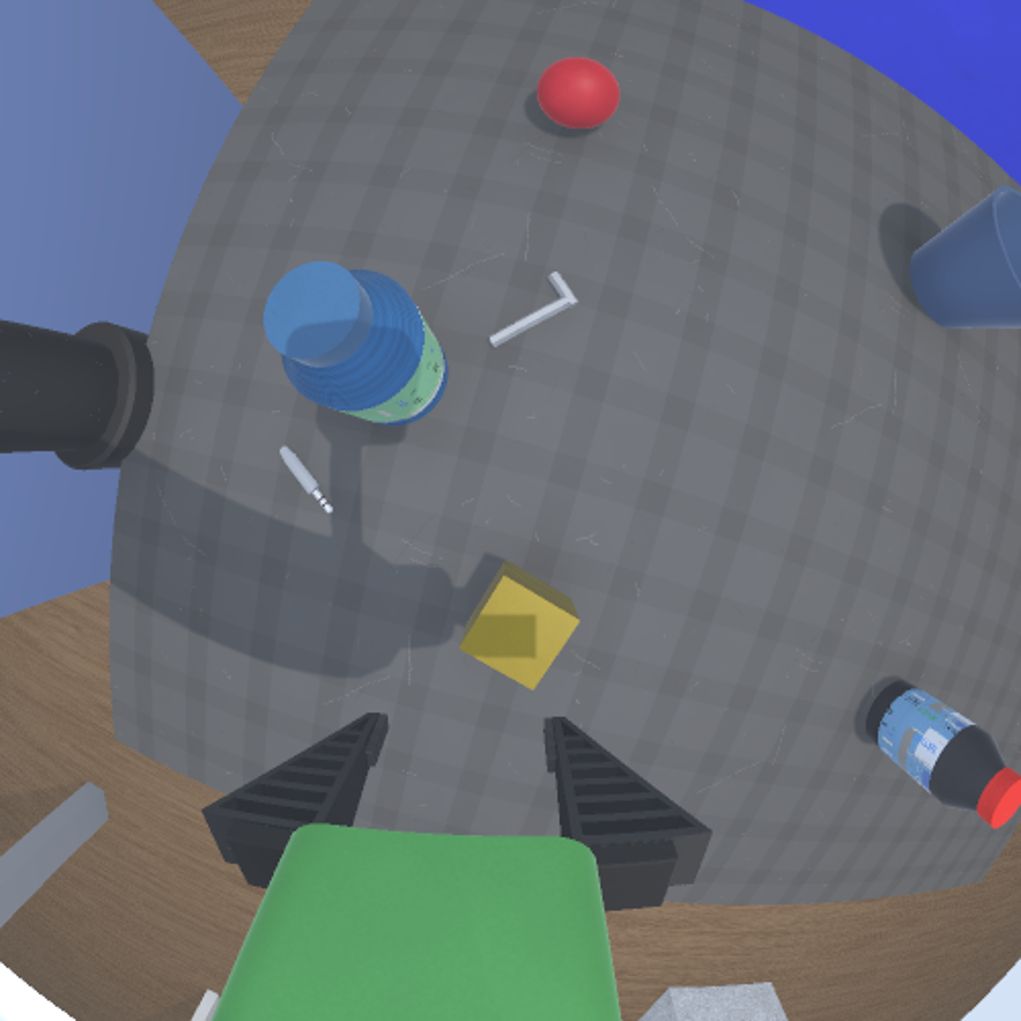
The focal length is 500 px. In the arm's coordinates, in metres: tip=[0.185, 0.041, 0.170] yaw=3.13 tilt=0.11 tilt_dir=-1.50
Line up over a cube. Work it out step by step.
Cube: pixel (519, 625)
Going straight down, the gripper lands at: (480, 644)
Offset right in the picture ≈ 0.017 m
Offset up in the picture ≈ 0.008 m
Picture right, in the arm's axes = (cos(yaw), sin(yaw)) = (cos(3.13), sin(3.13)) = (-1.000, 0.012)
Picture up, in the arm's axes = (-sin(yaw), cos(yaw)) = (-0.012, -1.000)
Move = offset right × picture right + offset up × picture up = 0.017 × (-1.000, 0.012) + 0.008 × (-0.012, -1.000) = (-0.017, -0.008) m
New position = tip + move = (0.185, 0.041) + (-0.017, -0.008) = (0.168, 0.033) m
Length of the move = √((-0.017)² + (-0.008)²) = 0.019 m
Lined up already (within 0.02 m)? 0.019 < 0.02, so yes
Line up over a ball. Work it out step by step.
Ball: pixel (578, 92)
Going straight down, the gripper lands at: (480, 644)
Offset right in the picture ≈ 0.046 m
Offset up in the picture ≈ 0.263 m
Picture right, in the arm's axes = (cos(yaw), sin(yaw)) = (cos(3.13), sin(3.13)) = (-1.000, 0.012)
Picture up, in the arm's axes = (-sin(yaw), cos(yaw)) = (-0.012, -1.000)
Move = offset right × picture right + offset up × picture up = 0.046 × (-1.000, 0.012) + 0.263 × (-0.012, -1.000) = (-0.049, -0.262) m
New position = tip + move = (0.185, 0.041) + (-0.049, -0.262) = (0.136, -0.221) m
Length of the move = √((-0.049)² + (-0.262)²) = 0.267 m
Lined up already (within 0.02 m)? 0.267 ≥ 0.02, so no
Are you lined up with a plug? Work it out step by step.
Plug: pixel (305, 476)
Going straight down, the gripper lands at: (480, 644)
Offset right in the picture ≈ -0.088 m
Offset up in the picture ≈ 0.072 m
Picture right, in the arm's axes = (cos(yaw), sin(yaw)) = (cos(3.13), sin(3.13)) = (-1.000, 0.012)
Picture up, in the arm's axes = (-sin(yaw), cos(yaw)) = (-0.012, -1.000)
Move = offset right × picture right + offset up × picture up = -0.088 × (-1.000, 0.012) + 0.072 × (-0.012, -1.000) = (0.087, -0.073) m
New position = tip + move = (0.185, 0.041) + (0.087, -0.073) = (0.272, -0.032) m
Length of the move = √(0.087² + (-0.073)²) = 0.114 m
Lined up (within 0.02 m)? 0.114 ≥ 0.02, so no
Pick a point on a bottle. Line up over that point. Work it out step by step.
Bottle: pixel (356, 344)
Going straight down, the gripper lands at: (480, 644)
Offset right in the picture ≈ -0.031 m
Offset up in the picture ≈ 0.111 m
Picture right, in the arm's axes = (cos(yaw), sin(yaw)) = (cos(3.13), sin(3.13)) = (-1.000, 0.012)
Picture up, in the arm's axes = (-sin(yaw), cos(yaw)) = (-0.012, -1.000)
Move = offset right × picture right + offset up × picture up = -0.031 × (-1.000, 0.012) + 0.111 × (-0.012, -1.000) = (0.030, -0.111) m
New position = tip + move = (0.185, 0.041) + (0.030, -0.111) = (0.215, -0.070) m
Length of the move = √(0.030² + (-0.111)²) = 0.115 m
Lined up already (within 0.02 m)? 0.115 ≥ 0.02, so no
